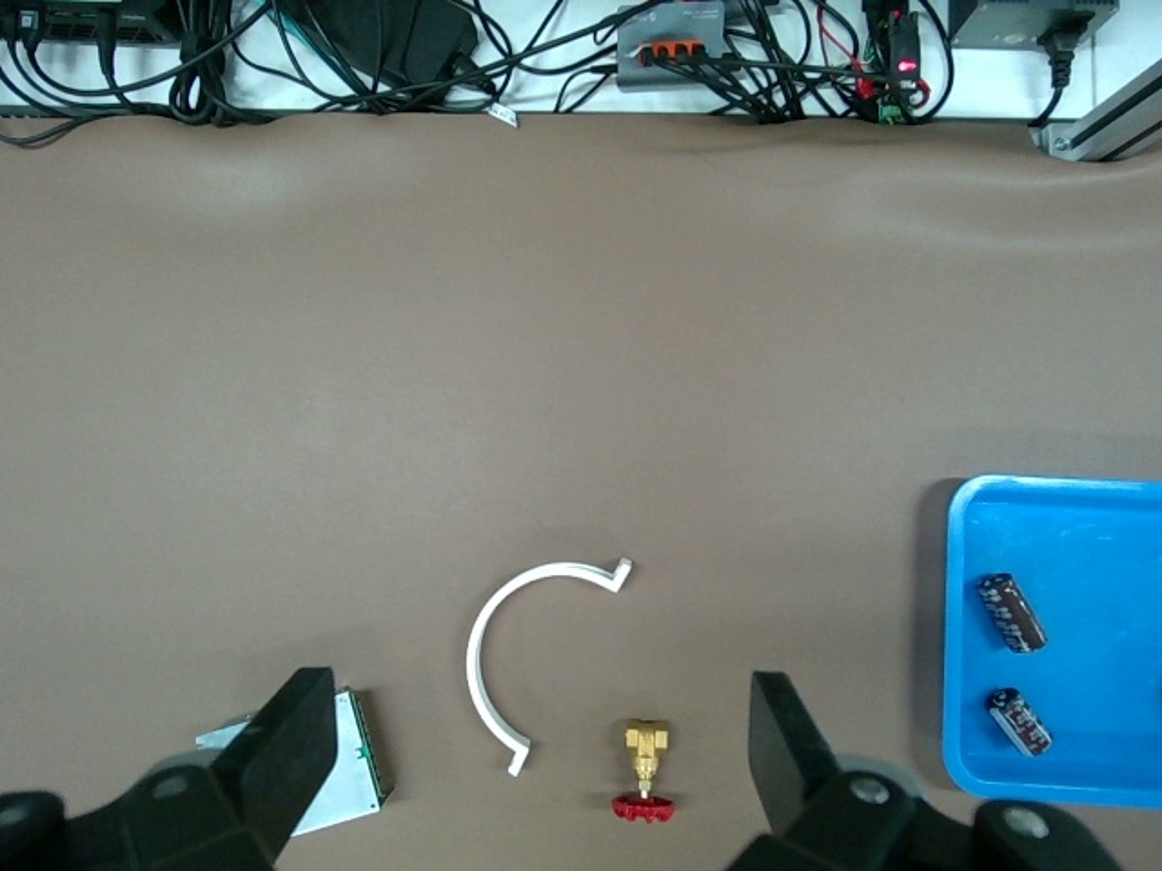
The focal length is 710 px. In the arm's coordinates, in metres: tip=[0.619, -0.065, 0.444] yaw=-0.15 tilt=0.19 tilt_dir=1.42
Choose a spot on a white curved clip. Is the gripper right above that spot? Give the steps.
White curved clip: at (554, 570)
Going straight down, the gripper lands at: (576, 572)
Offset right in the picture ≈ -0.018 m
Offset up in the picture ≈ 0.001 m
Picture right, in the arm's axes = (cos(yaw), sin(yaw)) = (cos(-0.15), sin(-0.15)) = (0.989, -0.149)
Picture up, in the arm's axes = (-sin(yaw), cos(yaw)) = (0.149, 0.989)
Move = offset right × picture right + offset up × picture up = -0.018 × (0.989, -0.149) + 0.001 × (0.149, 0.989) = (-0.018, 0.004) m
Target = tip + move = (0.619, -0.065) + (-0.018, 0.004) = (0.601, -0.061) m
Distance to move = √((-0.018)² + 0.004²) = 0.018 m
Lined up (within 0.02 m)? 0.018 < 0.02, so yes
